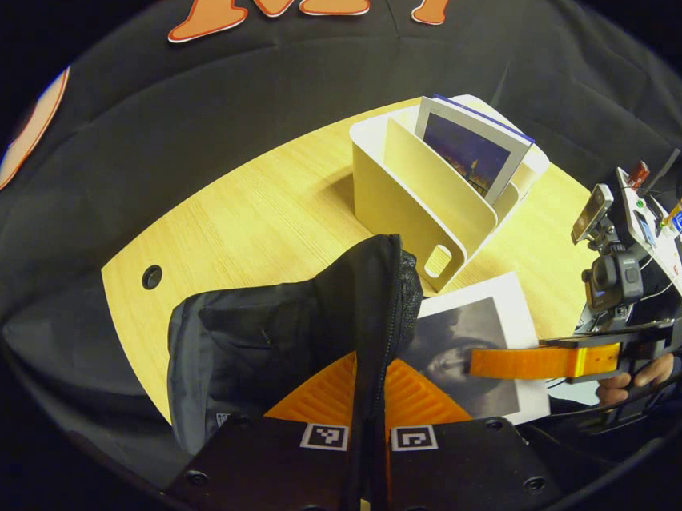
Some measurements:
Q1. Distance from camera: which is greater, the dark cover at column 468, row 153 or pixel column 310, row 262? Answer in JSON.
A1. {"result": "pixel column 310, row 262"}

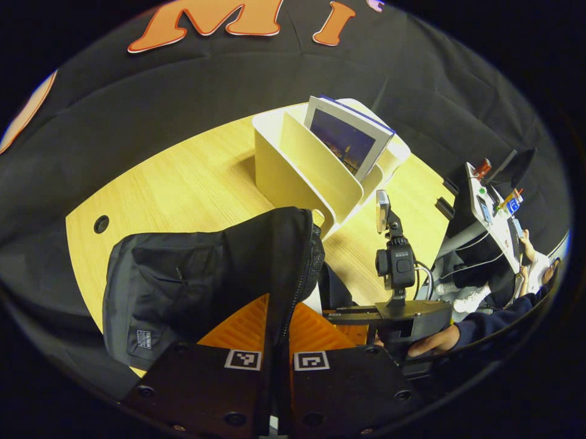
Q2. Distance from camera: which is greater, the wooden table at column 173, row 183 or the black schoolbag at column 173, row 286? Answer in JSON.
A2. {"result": "wooden table"}

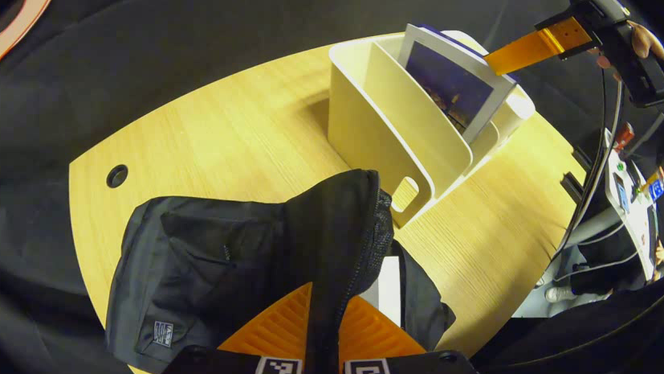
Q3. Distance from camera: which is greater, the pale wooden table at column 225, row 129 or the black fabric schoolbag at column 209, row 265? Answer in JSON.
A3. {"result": "pale wooden table"}

